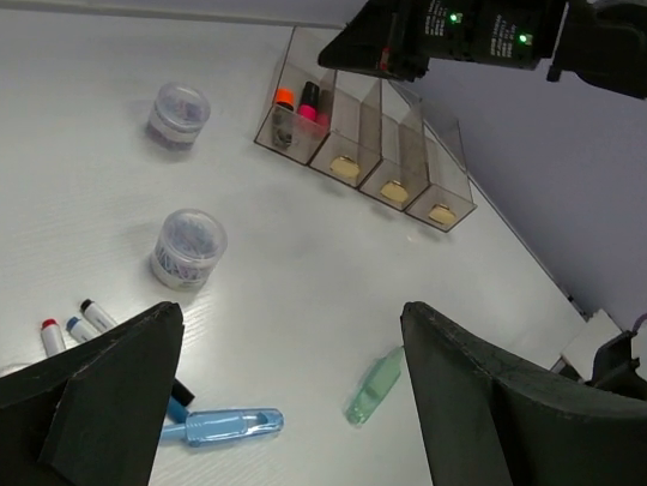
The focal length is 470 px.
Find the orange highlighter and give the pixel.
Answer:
(283,99)

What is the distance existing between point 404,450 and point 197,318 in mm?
243

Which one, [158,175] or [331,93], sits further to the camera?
[331,93]

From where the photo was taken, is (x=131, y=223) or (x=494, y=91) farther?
(x=494, y=91)

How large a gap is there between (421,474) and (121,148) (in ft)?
1.503

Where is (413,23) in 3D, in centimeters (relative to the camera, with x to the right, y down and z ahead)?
(7.5, -18.3, 39.9)

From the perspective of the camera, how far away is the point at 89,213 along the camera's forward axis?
1.435ft

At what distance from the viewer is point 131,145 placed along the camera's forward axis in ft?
1.671

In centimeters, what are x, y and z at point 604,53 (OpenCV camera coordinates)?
(19.6, -13.2, 33.5)

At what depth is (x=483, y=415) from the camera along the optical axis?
82 mm

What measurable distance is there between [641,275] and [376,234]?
45.5cm

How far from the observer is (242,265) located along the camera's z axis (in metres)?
0.493

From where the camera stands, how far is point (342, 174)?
2.083 feet

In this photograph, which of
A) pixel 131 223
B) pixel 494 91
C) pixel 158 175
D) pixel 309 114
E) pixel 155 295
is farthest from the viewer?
pixel 494 91

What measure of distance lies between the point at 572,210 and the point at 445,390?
2.636 feet

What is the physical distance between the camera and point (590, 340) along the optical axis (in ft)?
2.393

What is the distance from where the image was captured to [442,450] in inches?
4.20

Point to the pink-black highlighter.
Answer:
[309, 96]

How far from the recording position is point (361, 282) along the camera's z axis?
56.7cm
